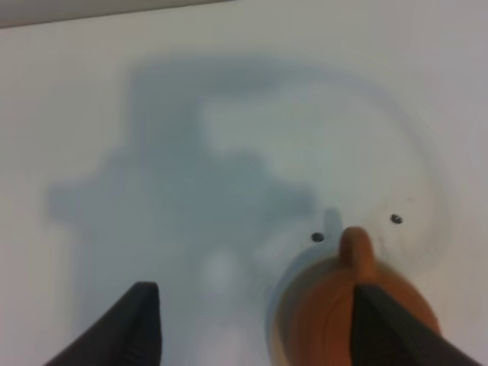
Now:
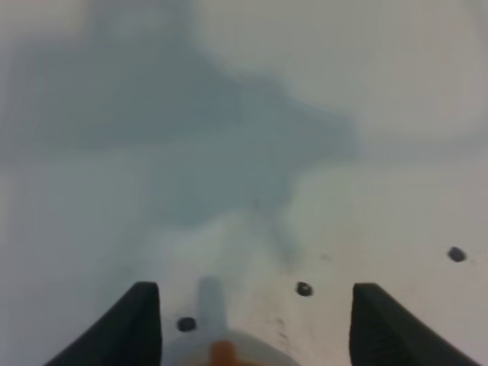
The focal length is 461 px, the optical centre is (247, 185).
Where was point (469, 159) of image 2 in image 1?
out of view
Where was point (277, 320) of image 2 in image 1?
[378, 238]
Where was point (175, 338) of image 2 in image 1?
[311, 245]
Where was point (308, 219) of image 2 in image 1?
[396, 174]
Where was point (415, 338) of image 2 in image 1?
on the gripper
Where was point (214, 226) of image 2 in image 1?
[333, 177]
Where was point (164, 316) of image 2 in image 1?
on the gripper
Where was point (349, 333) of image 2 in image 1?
on the gripper
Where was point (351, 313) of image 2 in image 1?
on the gripper
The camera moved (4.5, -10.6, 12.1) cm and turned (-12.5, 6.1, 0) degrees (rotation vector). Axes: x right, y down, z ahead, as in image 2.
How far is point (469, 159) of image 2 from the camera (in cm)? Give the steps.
Same point in image 1: out of view, so can't triangulate
Estimated depth ≈ 26.1 cm
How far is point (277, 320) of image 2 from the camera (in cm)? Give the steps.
Same point in image 1: (378, 238)
Lens distortion: small
Corrected for the turn = (378, 238) rotated by (12.5, -6.1, 0) degrees = (326, 137)
Parallax in y = 137 - 320 = -183 px
Pixels from centre = 137 - 185 = -48 px
Depth = (focal length · move down - pixels from centre · move ahead) / parallax = (461 · (-10.6) - (-48) · 12.1) / (-183) = (-4886.6 - (-580.8)) / (-183) = -4305.8 / (-183) = 23.5 cm
